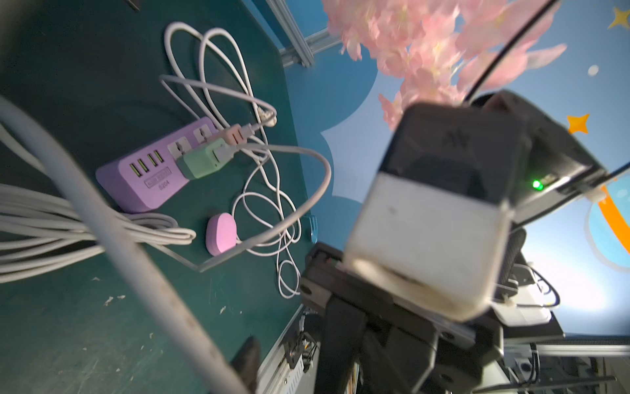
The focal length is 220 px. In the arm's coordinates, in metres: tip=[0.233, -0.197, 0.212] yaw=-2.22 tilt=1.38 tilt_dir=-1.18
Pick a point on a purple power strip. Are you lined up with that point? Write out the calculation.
Purple power strip: at (143, 184)
Going straight down, the gripper lands at: (49, 346)
Offset right in the picture ≈ -0.003 m
Offset up in the picture ≈ 0.123 m
Picture right, in the arm's axes = (cos(yaw), sin(yaw)) = (cos(-2.22), sin(-2.22)) = (-0.605, -0.797)
Picture up, in the arm's axes = (-sin(yaw), cos(yaw)) = (0.797, -0.605)
Move = offset right × picture right + offset up × picture up = -0.003 × (-0.605, -0.797) + 0.123 × (0.797, -0.605) = (0.100, -0.072) m
New position = tip + move = (0.233, -0.197) + (0.100, -0.072) = (0.333, -0.269) m
Distance to move = √(0.100² + (-0.072)²) = 0.123 m
Lined up (within 0.02 m)? 0.123 ≥ 0.02, so no
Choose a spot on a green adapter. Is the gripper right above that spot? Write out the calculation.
Green adapter: at (205, 160)
Going straight down, the gripper lands at: (49, 346)
Offset right in the picture ≈ 0.023 m
Offset up in the picture ≈ 0.163 m
Picture right, in the arm's axes = (cos(yaw), sin(yaw)) = (cos(-2.22), sin(-2.22)) = (-0.605, -0.797)
Picture up, in the arm's axes = (-sin(yaw), cos(yaw)) = (0.797, -0.605)
Move = offset right × picture right + offset up × picture up = 0.023 × (-0.605, -0.797) + 0.163 × (0.797, -0.605) = (0.116, -0.117) m
New position = tip + move = (0.233, -0.197) + (0.116, -0.117) = (0.349, -0.314) m
Distance to move = √(0.116² + (-0.117)²) = 0.165 m
Lined up (within 0.02 m)? 0.165 ≥ 0.02, so no
